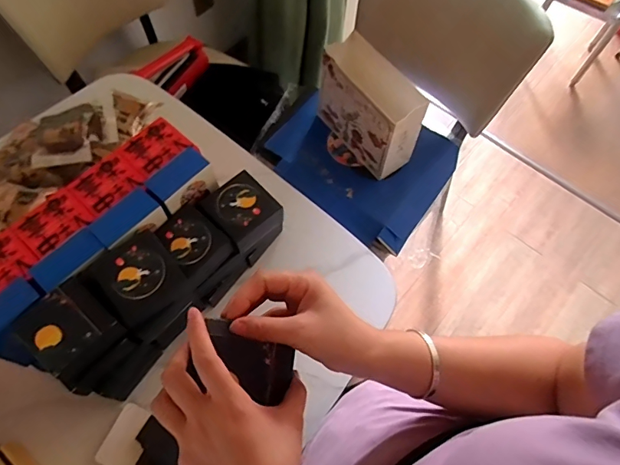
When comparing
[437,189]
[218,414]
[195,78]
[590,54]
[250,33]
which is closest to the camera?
[218,414]

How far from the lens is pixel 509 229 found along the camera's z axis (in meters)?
1.53

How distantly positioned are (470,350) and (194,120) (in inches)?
26.05

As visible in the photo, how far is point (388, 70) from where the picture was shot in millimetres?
967

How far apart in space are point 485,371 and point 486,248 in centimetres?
119.4

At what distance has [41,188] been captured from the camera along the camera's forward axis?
2.303ft

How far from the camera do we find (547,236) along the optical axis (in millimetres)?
1517

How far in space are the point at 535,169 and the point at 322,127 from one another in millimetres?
904

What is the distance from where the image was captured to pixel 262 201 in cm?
62.4

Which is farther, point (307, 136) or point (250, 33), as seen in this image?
point (250, 33)

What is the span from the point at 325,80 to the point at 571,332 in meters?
1.07

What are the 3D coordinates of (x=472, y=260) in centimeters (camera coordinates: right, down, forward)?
(54.7, 9.4, 148.4)

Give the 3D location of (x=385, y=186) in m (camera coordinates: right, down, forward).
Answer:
(0.185, -0.114, 1.084)

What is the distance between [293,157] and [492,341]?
78.1cm

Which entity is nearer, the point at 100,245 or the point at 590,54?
the point at 100,245

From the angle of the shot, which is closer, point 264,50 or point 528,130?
point 264,50

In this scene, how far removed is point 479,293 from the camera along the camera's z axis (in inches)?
57.12

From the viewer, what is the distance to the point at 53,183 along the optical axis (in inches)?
28.65

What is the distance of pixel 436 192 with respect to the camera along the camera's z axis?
1124 millimetres

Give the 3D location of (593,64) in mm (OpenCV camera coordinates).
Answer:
(1142, -675, 1795)

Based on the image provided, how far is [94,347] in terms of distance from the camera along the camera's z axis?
499mm

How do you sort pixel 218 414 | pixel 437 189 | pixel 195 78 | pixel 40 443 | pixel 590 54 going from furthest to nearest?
1. pixel 590 54
2. pixel 195 78
3. pixel 437 189
4. pixel 40 443
5. pixel 218 414

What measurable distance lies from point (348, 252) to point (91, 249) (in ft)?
1.28
